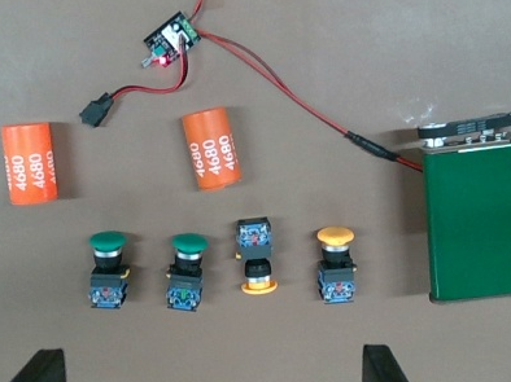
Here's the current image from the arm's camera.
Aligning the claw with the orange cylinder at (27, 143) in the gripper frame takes 0.212 meters to the left and 0.058 meters up.
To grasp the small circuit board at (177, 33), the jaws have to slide left.
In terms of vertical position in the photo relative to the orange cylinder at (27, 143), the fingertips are further down.
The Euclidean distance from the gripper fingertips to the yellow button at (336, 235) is 0.385 meters.
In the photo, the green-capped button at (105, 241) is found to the left of the gripper.
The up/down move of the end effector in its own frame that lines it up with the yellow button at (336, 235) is 0.041 meters down.
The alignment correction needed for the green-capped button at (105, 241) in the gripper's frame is 0.142 meters to the left and 0.047 meters down.
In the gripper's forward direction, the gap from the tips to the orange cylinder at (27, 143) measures 0.344 meters.
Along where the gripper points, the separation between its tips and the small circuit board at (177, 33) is 0.362 meters.
